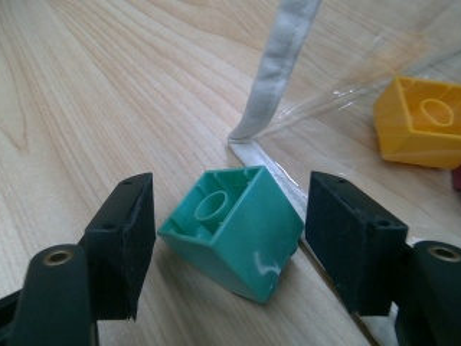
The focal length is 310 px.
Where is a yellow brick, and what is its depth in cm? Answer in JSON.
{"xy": [430, 123], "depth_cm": 12.2}
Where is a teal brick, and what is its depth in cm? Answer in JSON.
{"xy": [234, 231], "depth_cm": 9.0}
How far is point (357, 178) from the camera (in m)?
0.134
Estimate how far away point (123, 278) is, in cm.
6.7
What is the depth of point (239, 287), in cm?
9.7
